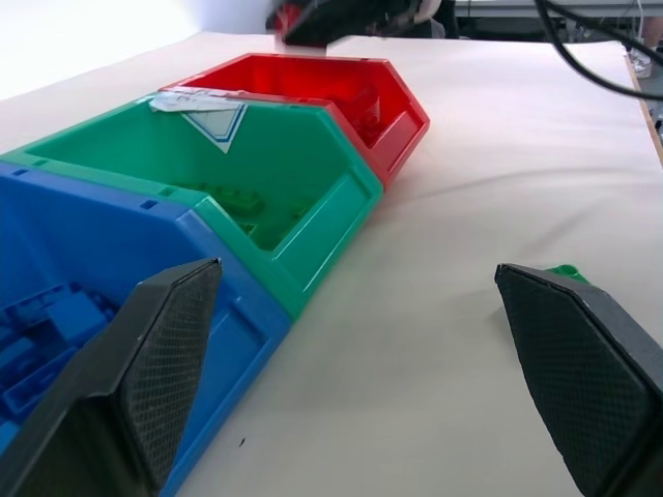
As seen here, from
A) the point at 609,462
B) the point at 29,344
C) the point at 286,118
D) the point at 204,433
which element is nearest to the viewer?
the point at 609,462

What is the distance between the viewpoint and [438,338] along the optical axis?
20.5 cm

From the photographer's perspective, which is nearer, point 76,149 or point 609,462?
point 609,462

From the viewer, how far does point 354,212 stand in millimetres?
234

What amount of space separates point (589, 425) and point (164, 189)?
0.166 meters

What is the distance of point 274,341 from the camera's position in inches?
6.56

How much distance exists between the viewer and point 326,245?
8.33 inches

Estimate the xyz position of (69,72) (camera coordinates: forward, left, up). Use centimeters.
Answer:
(64.8, 41.7, 28.5)

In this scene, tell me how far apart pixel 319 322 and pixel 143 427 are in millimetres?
160

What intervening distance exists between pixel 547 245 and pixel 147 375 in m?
0.254

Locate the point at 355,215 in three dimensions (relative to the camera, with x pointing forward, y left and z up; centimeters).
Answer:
(23.4, -1.5, 2.0)

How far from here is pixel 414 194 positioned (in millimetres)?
315

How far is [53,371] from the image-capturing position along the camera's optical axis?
179 millimetres

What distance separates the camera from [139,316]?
0.223 feet

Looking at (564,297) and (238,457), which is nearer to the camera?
(564,297)

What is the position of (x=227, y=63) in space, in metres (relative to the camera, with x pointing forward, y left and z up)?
(0.352, 0.089, 0.162)

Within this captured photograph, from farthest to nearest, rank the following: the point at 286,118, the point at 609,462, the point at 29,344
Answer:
the point at 286,118
the point at 29,344
the point at 609,462

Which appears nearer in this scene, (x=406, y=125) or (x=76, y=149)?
(x=76, y=149)

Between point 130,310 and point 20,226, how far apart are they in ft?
0.620

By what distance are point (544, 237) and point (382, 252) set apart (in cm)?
10.5

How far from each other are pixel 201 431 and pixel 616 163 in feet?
1.201

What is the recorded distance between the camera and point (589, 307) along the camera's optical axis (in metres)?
0.071

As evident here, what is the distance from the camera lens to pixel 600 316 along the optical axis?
0.069 metres
